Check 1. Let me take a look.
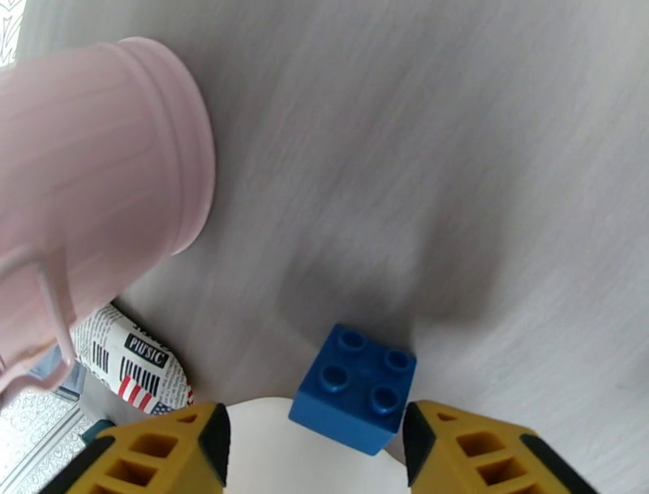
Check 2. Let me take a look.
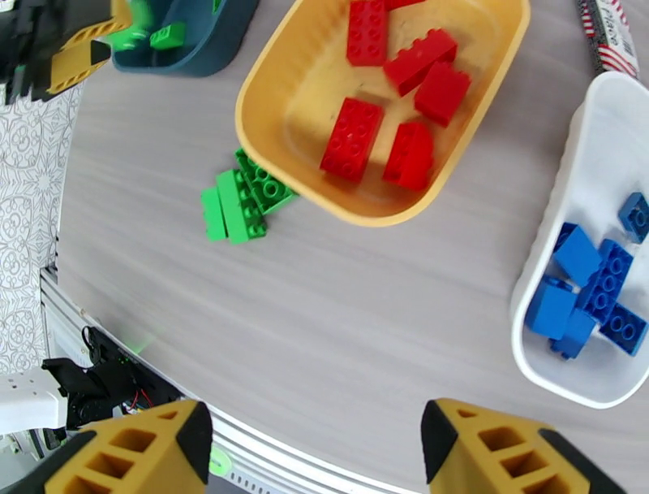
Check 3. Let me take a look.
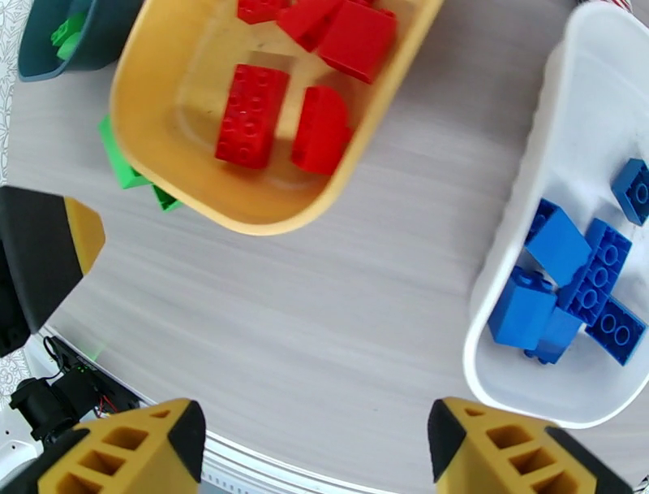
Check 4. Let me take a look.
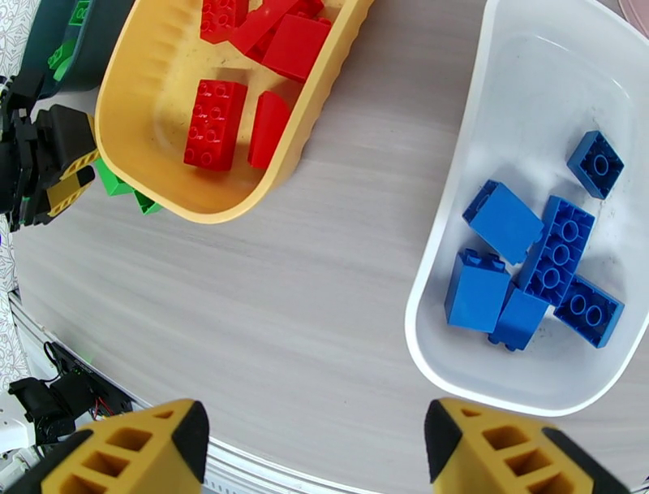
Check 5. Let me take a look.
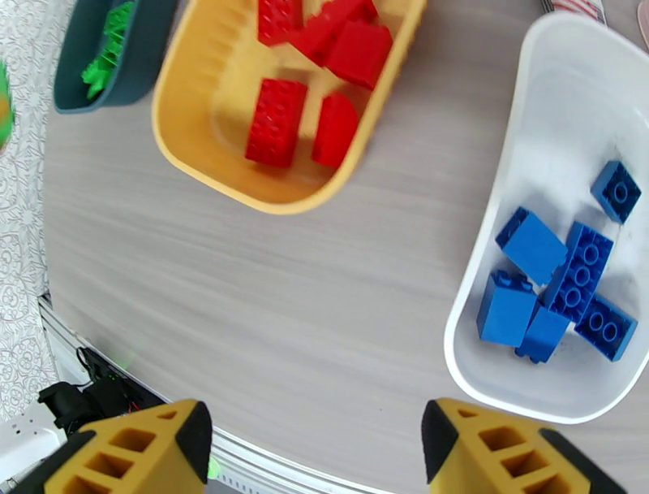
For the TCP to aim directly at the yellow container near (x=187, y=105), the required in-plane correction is 11 cm to the left and 8 cm up.
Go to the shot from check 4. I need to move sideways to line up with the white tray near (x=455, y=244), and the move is 8 cm to the right.
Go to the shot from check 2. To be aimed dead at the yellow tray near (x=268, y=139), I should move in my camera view up.
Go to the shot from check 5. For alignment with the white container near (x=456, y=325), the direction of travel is right.
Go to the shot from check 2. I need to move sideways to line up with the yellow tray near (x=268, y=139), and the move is 5 cm to the left.
